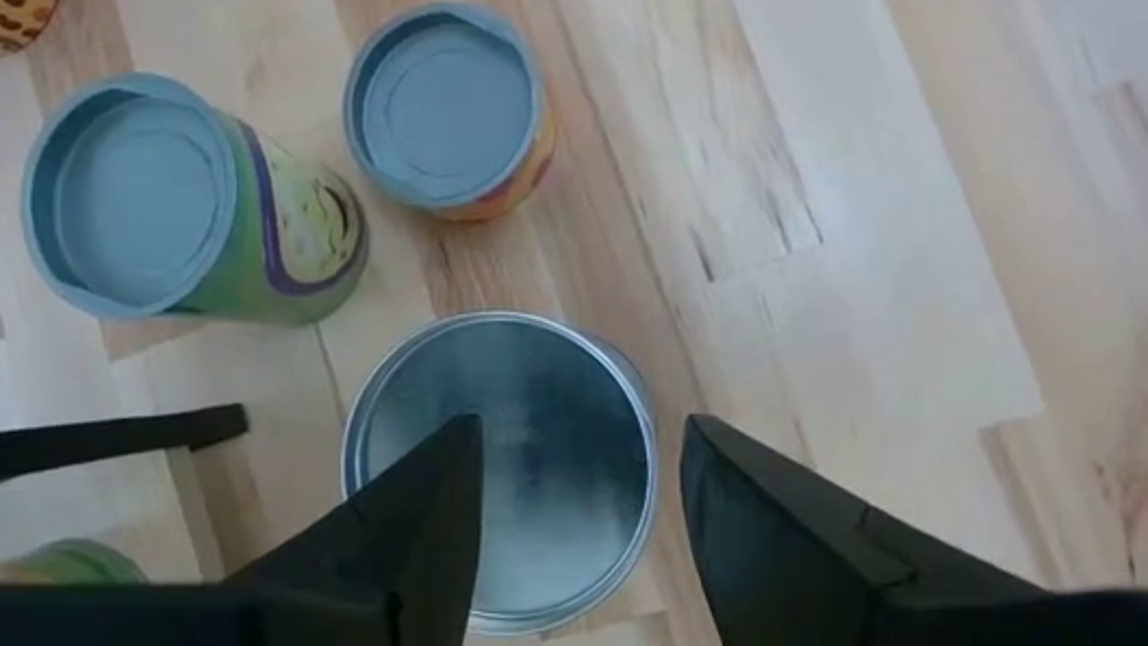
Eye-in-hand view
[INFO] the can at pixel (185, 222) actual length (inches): 4
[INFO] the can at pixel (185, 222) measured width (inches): 2
